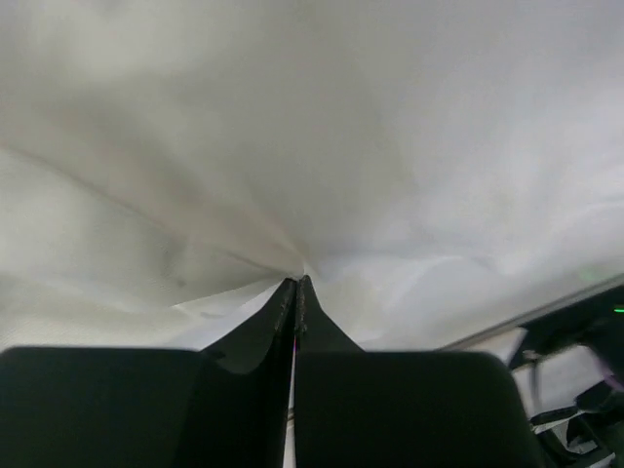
Relative to the camera, is the point at [217, 35] nearer than the point at [325, 205]? True or false?
true

Relative to the camera, is the point at [495, 259] nearer than the point at [249, 244]? True or false?
false

Relative to the camera, is the point at [383, 110] nearer than the point at [534, 129]? True or false?
true

Tell me if the point at [141, 326] is nearer to the camera than 30 centimetres. True or false?
true

How long would a straight line from the point at [534, 129] to the point at [495, 259] be?
~9.2 centimetres

